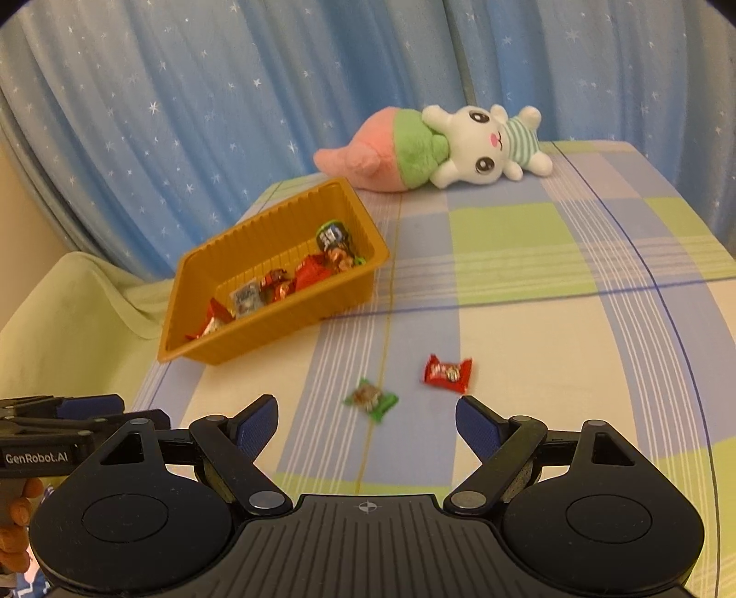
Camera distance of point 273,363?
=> Seen from the camera, point 273,363 lies at a depth of 36.6 centimeters.
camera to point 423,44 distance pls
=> The distance between the lens and point 423,44 is 46.9 centimeters.
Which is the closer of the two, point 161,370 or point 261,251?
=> The nearer to the camera, of point 161,370 and point 261,251, is point 161,370.
